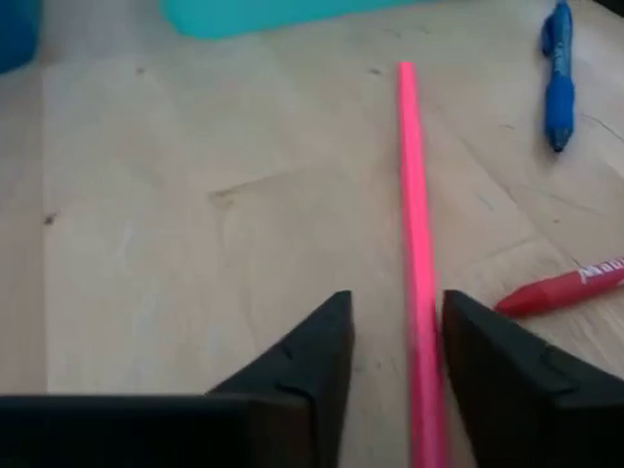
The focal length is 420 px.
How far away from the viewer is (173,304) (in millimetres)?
85

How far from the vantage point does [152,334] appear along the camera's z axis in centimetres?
8.1

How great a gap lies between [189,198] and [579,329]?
0.09 metres

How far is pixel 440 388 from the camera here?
0.07 metres

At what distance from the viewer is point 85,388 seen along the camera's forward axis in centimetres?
7.5

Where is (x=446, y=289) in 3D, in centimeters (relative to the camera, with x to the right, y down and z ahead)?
(2.8, 1.2, 8.7)

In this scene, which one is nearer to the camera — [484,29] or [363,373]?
[363,373]

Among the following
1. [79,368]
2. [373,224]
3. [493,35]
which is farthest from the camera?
[493,35]

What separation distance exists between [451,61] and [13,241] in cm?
13.2

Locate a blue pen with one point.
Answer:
(558,78)

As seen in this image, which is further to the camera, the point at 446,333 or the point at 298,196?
the point at 298,196

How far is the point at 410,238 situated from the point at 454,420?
3.9cm

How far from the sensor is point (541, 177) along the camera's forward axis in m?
0.11

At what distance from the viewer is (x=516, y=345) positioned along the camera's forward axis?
0.06 meters

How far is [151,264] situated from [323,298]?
0.119 feet

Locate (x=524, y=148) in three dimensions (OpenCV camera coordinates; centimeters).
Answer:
(5.9, -2.4, 11.2)

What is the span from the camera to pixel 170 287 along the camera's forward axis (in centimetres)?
8.8

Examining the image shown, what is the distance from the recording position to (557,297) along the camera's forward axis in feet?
0.26
